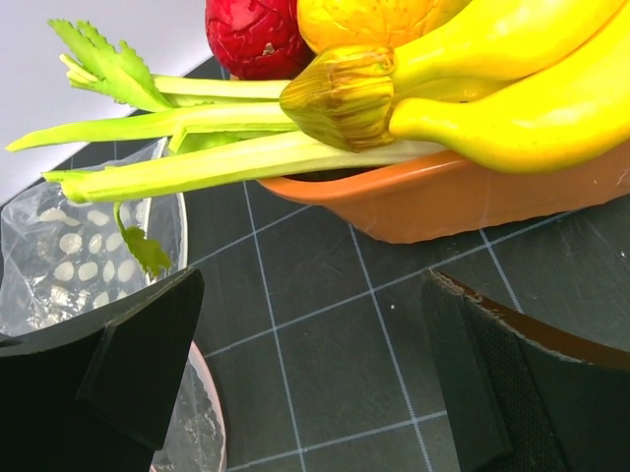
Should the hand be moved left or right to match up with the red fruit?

Left

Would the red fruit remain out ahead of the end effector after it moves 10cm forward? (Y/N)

Y

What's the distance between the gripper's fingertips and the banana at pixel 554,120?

Approximately 9.8cm

